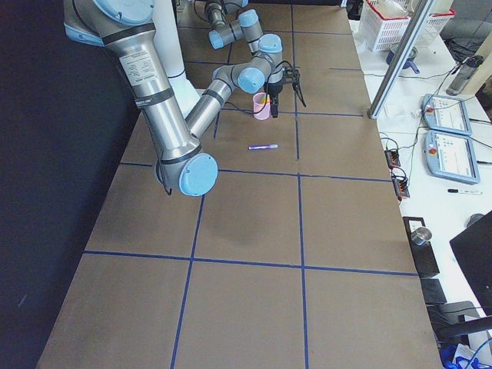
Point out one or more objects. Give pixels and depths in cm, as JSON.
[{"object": "metal cup", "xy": [421, 235], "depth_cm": 108.9}, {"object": "white plastic basket", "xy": [383, 24], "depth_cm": 180.6}, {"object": "aluminium frame post", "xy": [393, 78], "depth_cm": 123.9}]
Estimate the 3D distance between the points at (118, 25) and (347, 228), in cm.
96.8
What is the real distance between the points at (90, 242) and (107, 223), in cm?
8.9
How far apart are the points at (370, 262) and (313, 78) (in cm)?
108.1
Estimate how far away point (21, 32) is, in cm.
76.3
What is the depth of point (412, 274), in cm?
98.6
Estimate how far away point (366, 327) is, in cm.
89.7
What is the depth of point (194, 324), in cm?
90.3
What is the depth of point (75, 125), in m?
1.07
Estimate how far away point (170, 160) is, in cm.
71.2
